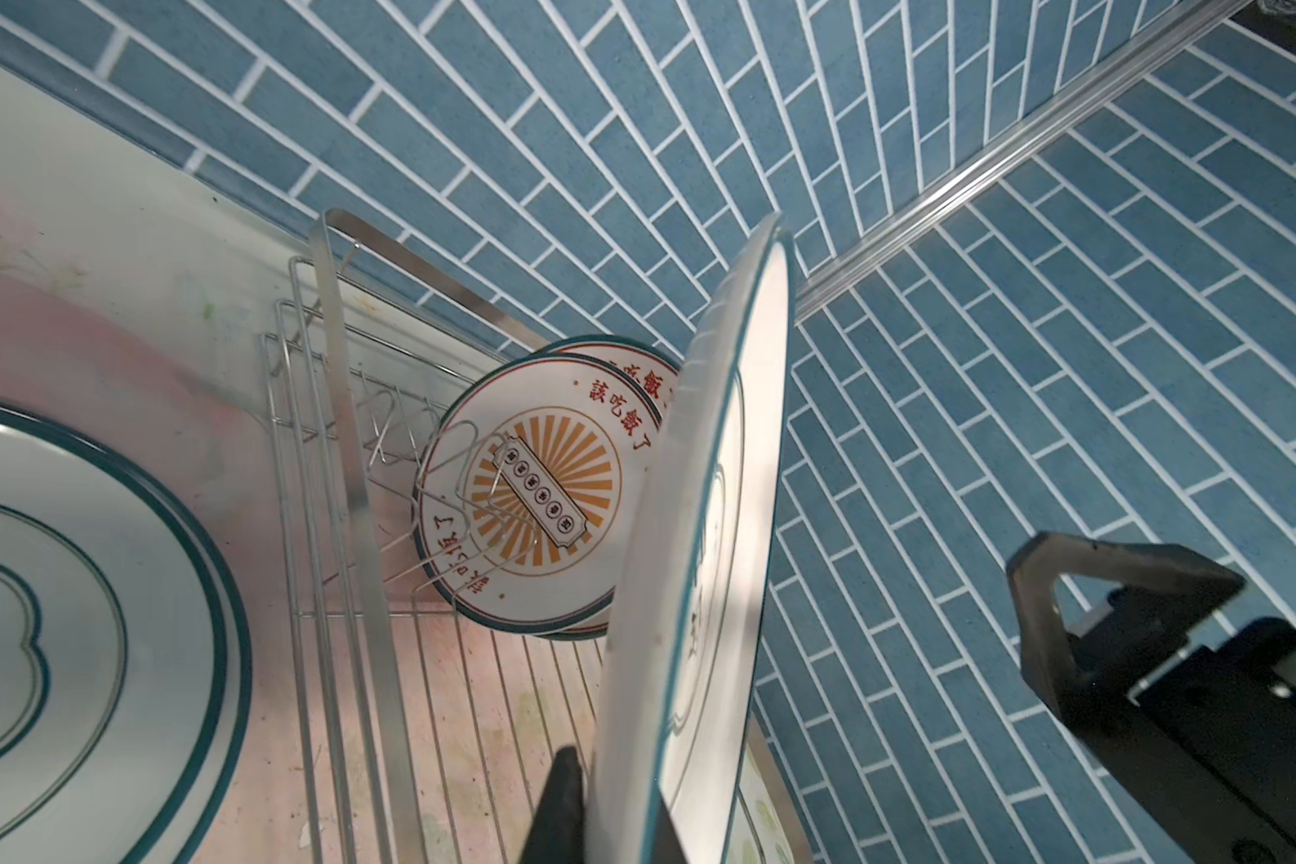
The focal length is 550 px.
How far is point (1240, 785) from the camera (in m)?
0.160
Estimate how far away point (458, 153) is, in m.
0.478
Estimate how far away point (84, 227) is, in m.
0.309
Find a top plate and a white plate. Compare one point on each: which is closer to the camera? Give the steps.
Top plate: pixel (685, 614), depth ≈ 6.9 cm
White plate: pixel (527, 529), depth ≈ 36.6 cm
Compare the depths: 6.9 < 36.6
Closer to the camera: top plate
